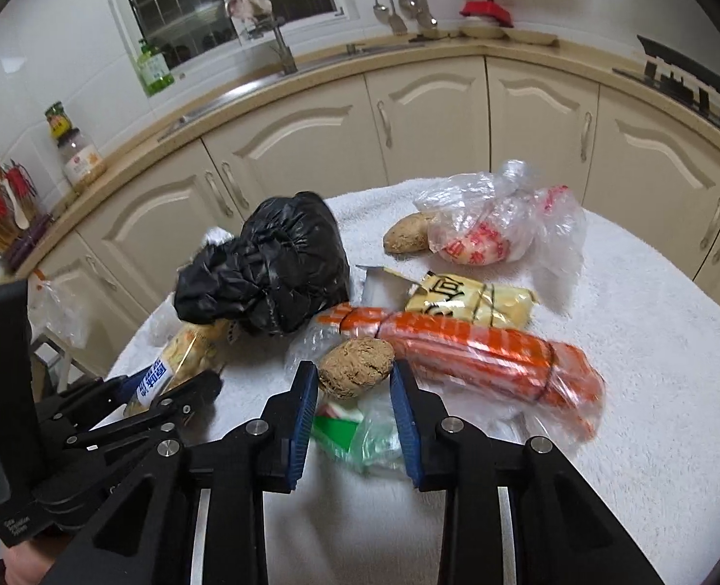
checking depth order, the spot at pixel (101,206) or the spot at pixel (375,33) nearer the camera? The spot at pixel (101,206)
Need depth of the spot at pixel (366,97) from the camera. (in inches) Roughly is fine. Approximately 25 in
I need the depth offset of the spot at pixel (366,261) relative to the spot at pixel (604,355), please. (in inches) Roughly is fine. Approximately 4 in
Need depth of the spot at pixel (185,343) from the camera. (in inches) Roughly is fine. Approximately 6 in
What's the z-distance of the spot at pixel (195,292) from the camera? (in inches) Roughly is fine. Approximately 5 in
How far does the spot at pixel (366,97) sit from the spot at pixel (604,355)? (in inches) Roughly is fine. Approximately 29 in
